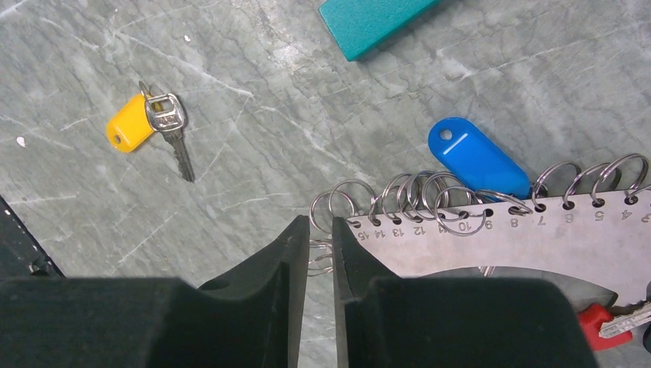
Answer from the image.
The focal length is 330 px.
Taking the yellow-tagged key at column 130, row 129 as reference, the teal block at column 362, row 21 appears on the right side in the photo.
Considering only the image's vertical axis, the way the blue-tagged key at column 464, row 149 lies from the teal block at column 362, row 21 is down.
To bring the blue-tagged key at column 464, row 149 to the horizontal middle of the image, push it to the left.
